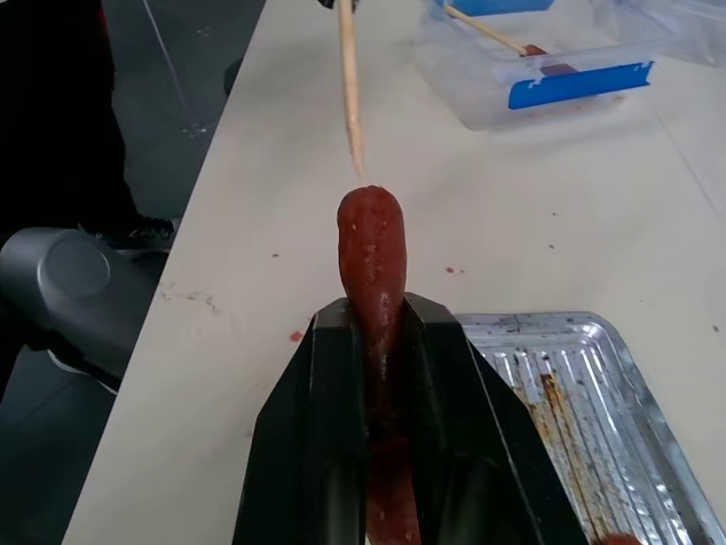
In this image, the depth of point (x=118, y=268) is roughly 39cm.
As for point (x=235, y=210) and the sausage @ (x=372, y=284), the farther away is point (x=235, y=210).
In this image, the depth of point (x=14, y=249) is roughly 35cm.
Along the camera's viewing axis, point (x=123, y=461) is 19cm out.
